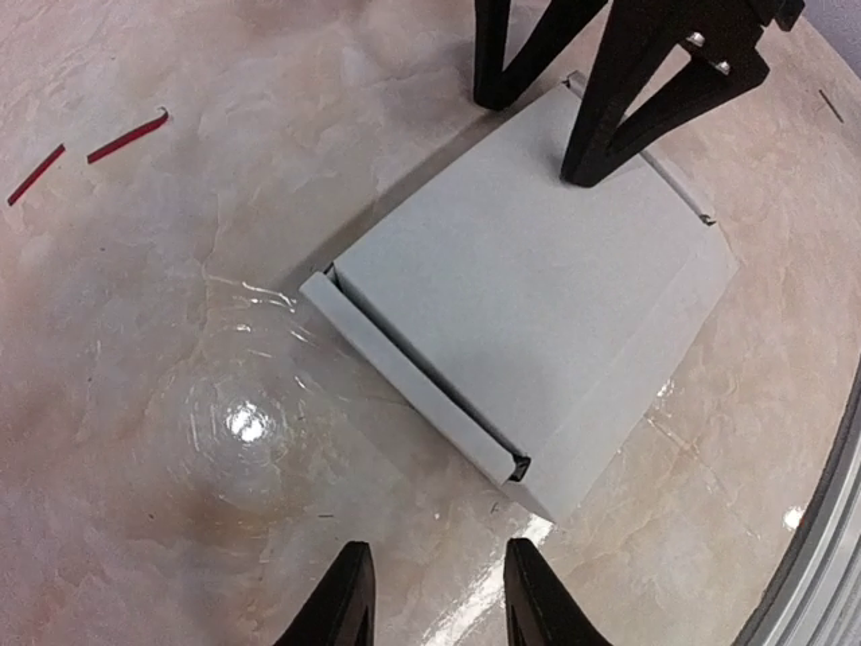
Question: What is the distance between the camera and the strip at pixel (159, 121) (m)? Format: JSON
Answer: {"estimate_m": 0.161}

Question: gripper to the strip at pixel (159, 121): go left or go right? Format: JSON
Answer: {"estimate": "left"}

